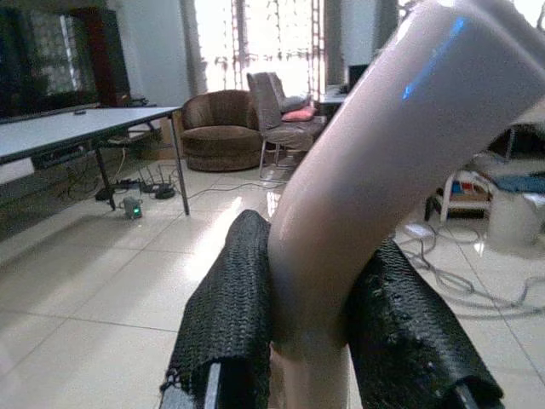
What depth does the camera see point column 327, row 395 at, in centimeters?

9.1 centimeters

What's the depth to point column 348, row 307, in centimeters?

7.2 centimeters

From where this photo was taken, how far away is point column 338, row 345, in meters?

0.081 meters

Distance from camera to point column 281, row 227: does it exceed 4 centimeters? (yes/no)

yes

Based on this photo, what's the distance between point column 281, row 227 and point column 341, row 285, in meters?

0.017 meters

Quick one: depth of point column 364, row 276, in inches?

2.8 inches

